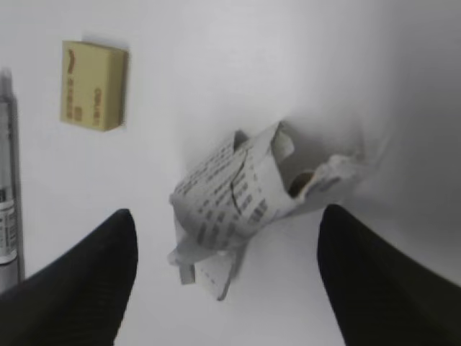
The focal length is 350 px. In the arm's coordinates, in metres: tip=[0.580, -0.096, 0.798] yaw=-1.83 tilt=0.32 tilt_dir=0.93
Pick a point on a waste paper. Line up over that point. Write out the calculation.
Waste paper: pixel (248, 194)
Where the gripper would land: (228, 234)
Error right in the image ≈ 0.010 m
Error up in the image ≈ 0.020 m
Image right, in the arm's axes = (cos(yaw), sin(yaw)) = (cos(-1.83), sin(-1.83)) = (-0.256, -0.967)
Image up, in the arm's axes = (-sin(yaw), cos(yaw)) = (0.967, -0.256)
Move = error right × image right + error up × image up = 0.010 × (-0.256, -0.967) + 0.020 × (0.967, -0.256) = (0.017, -0.015) m
New position = tip + move = (0.580, -0.096) + (0.017, -0.015) = (0.597, -0.111) m
Length of the move = √(0.017² + (-0.015)²) = 0.023 m
Already lined up (within 0.02 m)? 0.023 ≥ 0.02, so no
